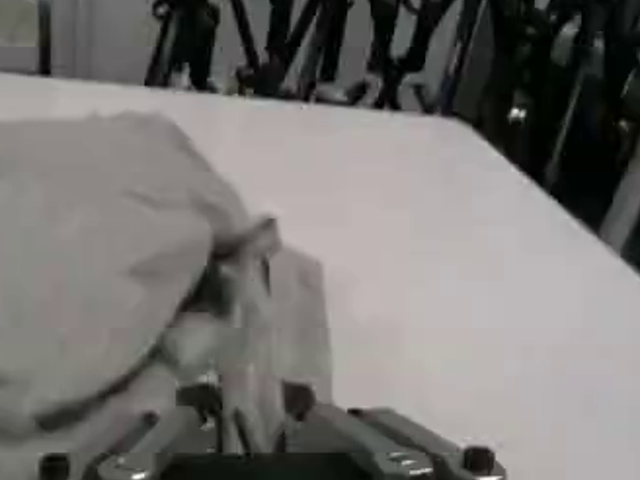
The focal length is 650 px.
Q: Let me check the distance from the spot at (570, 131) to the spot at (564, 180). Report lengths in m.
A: Around 0.098 m.
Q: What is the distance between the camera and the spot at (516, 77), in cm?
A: Around 133.6 cm.
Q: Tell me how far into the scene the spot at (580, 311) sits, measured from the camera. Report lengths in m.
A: Around 0.472 m.
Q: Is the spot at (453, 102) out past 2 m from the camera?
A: No.
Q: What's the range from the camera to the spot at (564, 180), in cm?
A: Around 138.4 cm.
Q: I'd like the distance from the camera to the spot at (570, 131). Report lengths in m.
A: Around 1.385 m.
